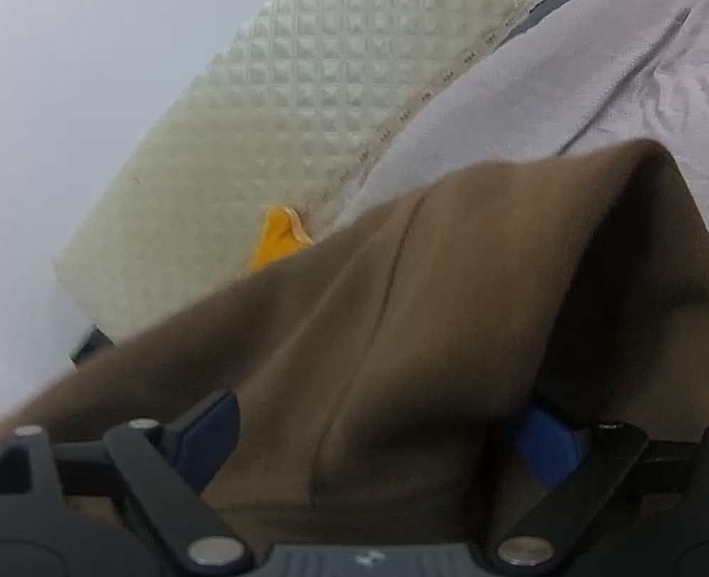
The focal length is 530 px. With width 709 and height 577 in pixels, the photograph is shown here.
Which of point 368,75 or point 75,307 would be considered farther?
point 75,307

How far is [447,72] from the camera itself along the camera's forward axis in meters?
1.00

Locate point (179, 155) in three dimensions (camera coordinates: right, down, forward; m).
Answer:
(-0.392, -0.295, 1.091)

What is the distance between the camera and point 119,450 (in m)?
0.08

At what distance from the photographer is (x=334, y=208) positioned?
3.514 ft

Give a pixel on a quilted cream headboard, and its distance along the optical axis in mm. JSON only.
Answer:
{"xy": [329, 67], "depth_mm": 1010}

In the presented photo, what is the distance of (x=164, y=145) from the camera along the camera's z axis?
1.09 metres

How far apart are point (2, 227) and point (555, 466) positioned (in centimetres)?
158.0

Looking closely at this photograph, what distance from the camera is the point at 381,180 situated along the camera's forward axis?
2.628 feet

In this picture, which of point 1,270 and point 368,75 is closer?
point 368,75

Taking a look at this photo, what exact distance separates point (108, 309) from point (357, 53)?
88.1 centimetres

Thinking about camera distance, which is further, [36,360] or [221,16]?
[36,360]

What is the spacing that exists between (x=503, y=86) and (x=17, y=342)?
5.028ft

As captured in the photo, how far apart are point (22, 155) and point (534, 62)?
1.26m

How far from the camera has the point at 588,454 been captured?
0.08 metres

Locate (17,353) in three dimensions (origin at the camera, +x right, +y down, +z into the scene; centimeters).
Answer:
(-108.1, 21.3, 140.6)

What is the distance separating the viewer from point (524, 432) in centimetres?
10.4

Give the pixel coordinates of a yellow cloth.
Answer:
(278, 241)

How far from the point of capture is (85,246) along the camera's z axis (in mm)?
1196
